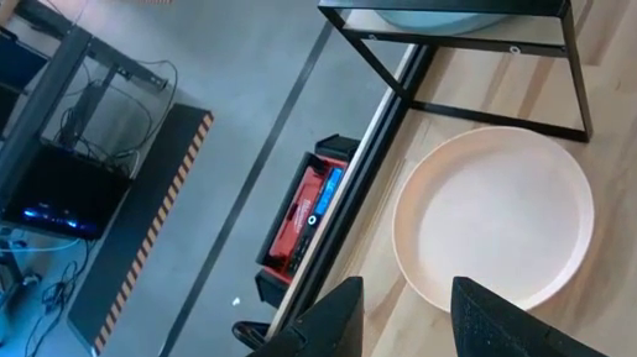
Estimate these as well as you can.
aligned with the pale pink plate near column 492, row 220 within 50 mm? Answer yes or no.
=> No.
what's the forward distance to the pale pink plate from the fingertips along the tool axis
No need to be exact. Answer in a sentence.
=> The approach-axis offset between the TCP and the pale pink plate is 270 mm.
